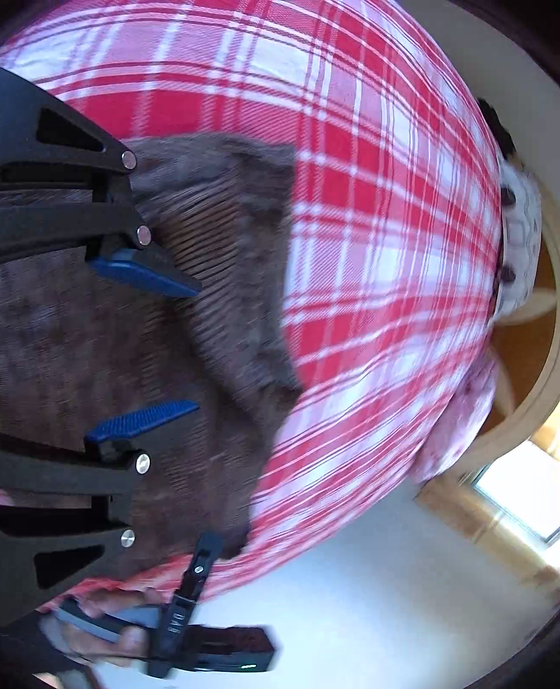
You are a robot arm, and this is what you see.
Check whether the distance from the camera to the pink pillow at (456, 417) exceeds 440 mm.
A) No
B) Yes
B
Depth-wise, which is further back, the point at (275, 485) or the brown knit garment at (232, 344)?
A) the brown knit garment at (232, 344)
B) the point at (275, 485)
B
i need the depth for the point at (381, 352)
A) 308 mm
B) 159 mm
A
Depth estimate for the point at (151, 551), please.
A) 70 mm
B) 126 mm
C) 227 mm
C
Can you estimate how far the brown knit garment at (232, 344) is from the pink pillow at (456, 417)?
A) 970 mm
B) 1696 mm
A
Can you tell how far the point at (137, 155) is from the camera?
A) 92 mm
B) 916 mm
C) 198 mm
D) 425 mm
A
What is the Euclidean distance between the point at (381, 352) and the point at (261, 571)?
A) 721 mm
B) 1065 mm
A
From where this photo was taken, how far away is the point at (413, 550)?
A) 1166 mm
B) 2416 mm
A
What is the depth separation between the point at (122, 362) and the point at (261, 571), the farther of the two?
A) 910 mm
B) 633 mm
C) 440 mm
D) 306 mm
C
